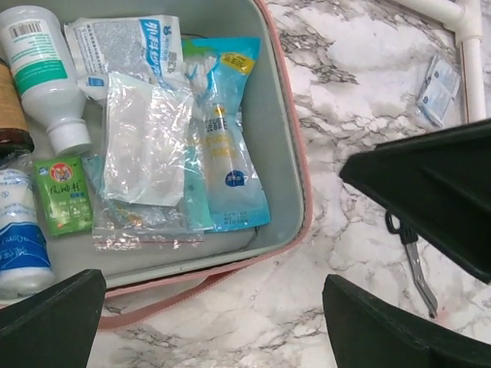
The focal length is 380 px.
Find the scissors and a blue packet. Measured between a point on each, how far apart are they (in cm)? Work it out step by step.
Scissors: at (419, 283), depth ≈ 46.4 cm
Blue packet: at (219, 65), depth ≈ 32.0 cm
Difference in the image plane ≈ 31.8 cm
Depth difference = 46.4 - 32.0 = 14.4 cm
Distance = √(difference in the image plane² + depth difference²) = √(31.8² + 14.4²) = 34.9 cm
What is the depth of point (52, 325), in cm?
10.7
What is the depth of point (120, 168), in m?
0.29
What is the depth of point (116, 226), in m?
0.29
